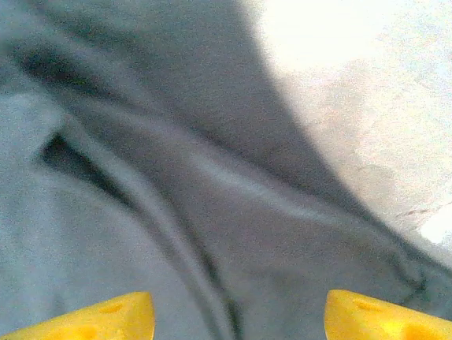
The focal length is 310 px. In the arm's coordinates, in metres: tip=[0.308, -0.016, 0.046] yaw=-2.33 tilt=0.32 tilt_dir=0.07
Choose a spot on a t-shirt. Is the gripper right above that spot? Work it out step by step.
T-shirt: pixel (142, 198)
Spot straight below the gripper: (258, 254)
Gap right in the image ≈ -0.050 m
Gap up in the image ≈ 0.022 m
Image right, in the arm's axes = (cos(yaw), sin(yaw)) = (cos(-2.33), sin(-2.33)) = (-0.688, -0.725)
Image up, in the arm's axes = (-sin(yaw), cos(yaw)) = (0.725, -0.688)
Move = gap right * image right + gap up * image up = -0.050 * (-0.688, -0.725) + 0.022 * (0.725, -0.688) = (0.050, 0.021) m
New position = tip + move = (0.308, -0.016) + (0.050, 0.021) = (0.358, 0.005) m
Distance to move = sqrt(0.050^2 + 0.021^2) = 0.054 m
Lined up (within 0.02 m)? 0.054 >= 0.02, so no
